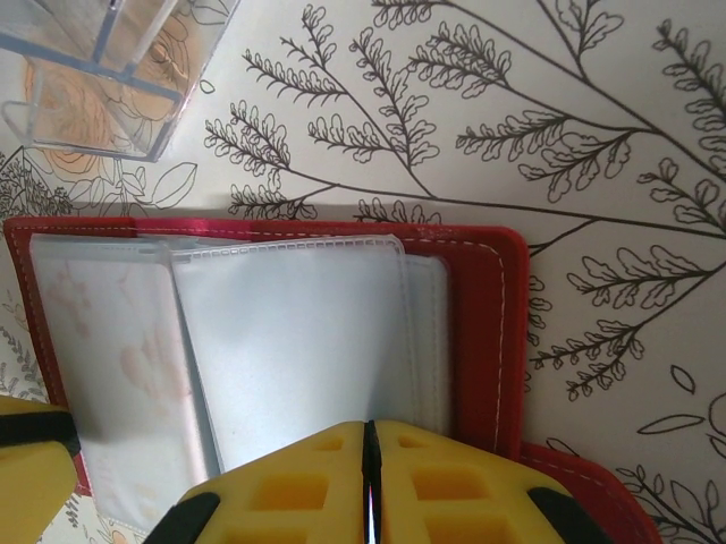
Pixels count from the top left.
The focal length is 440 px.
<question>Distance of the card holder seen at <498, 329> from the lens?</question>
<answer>77 millimetres or so.</answer>
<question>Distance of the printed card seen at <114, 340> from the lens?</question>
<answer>120 millimetres or so.</answer>
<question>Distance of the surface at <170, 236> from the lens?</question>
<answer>112 millimetres or so.</answer>
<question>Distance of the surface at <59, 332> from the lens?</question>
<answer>131 millimetres or so.</answer>
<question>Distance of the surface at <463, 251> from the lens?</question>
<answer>76 millimetres or so.</answer>
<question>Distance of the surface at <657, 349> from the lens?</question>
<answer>69 millimetres or so.</answer>
